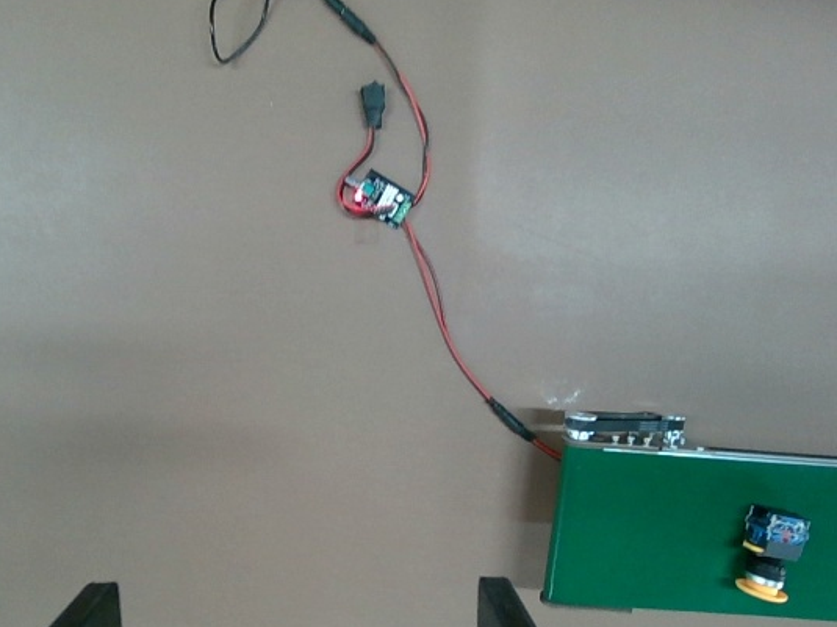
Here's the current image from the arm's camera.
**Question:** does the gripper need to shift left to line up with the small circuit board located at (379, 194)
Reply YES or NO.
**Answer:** NO.

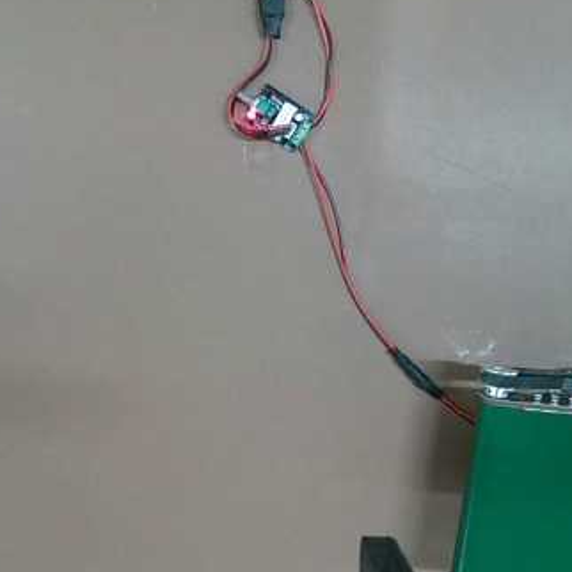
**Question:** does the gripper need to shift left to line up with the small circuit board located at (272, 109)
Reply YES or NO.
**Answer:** NO.

